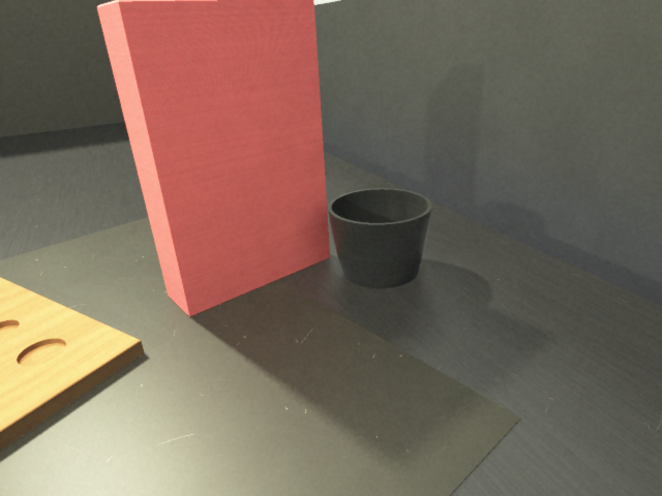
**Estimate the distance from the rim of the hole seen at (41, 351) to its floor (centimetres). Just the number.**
0.3

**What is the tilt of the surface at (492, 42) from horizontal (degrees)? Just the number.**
90

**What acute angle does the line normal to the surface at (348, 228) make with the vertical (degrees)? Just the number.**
85

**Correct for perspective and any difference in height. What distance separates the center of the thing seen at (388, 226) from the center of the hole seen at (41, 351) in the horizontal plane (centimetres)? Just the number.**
20.9

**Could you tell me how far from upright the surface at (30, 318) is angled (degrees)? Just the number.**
90

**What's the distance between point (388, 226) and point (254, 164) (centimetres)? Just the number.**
8.9

